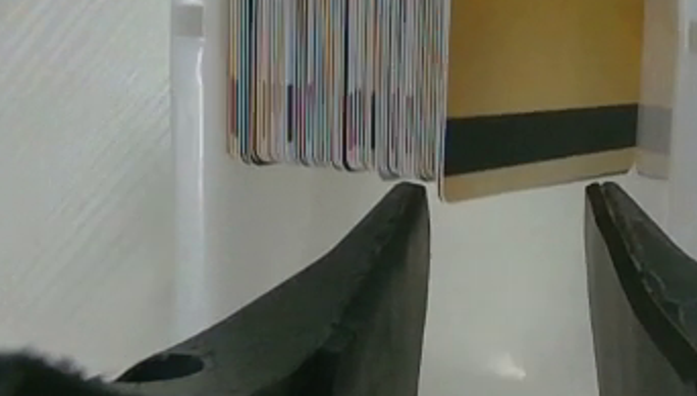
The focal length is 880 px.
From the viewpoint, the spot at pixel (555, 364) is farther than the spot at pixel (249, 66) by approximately 7.0 cm.
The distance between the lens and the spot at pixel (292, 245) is 27.2 cm.
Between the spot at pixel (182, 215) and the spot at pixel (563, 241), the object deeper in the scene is the spot at pixel (563, 241).
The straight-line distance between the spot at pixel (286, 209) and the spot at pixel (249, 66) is 6.9 cm.
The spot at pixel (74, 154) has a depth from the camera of 29.6 cm.
